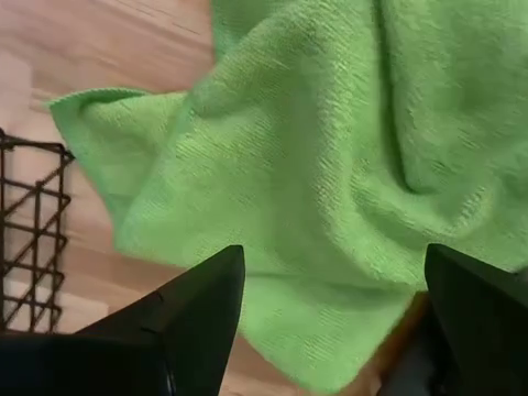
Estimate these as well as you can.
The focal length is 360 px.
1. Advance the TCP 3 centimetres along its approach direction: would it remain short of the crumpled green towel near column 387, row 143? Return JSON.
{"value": true}
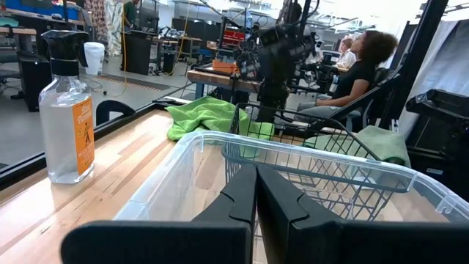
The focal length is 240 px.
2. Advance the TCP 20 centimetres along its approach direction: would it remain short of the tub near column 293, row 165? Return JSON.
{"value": false}
